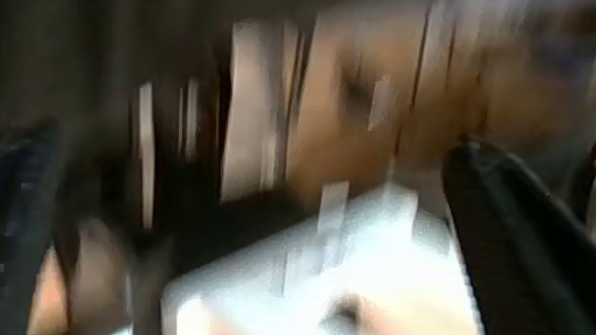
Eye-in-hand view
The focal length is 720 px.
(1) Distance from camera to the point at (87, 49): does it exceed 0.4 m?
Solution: no
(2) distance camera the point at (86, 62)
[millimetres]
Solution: 196 mm
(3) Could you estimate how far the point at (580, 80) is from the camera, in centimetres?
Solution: 150 cm
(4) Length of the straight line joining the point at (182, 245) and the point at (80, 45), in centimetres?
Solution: 27 cm
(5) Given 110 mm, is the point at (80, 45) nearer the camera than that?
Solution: no
